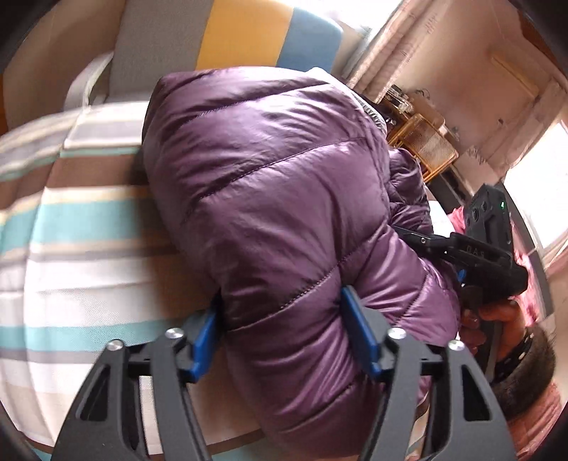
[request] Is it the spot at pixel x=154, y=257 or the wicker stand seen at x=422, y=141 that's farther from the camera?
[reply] It would be the wicker stand seen at x=422, y=141.
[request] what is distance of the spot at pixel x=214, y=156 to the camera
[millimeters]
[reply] Estimated at 102 mm.
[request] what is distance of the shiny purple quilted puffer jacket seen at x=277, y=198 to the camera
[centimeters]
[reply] The camera is 10.2 cm from the shiny purple quilted puffer jacket seen at x=277, y=198.
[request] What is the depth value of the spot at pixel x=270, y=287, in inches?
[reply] Looks like 3.7 in.
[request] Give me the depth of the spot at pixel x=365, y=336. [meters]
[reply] About 0.080 m from the camera.
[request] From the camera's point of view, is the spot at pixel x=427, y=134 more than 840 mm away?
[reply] yes
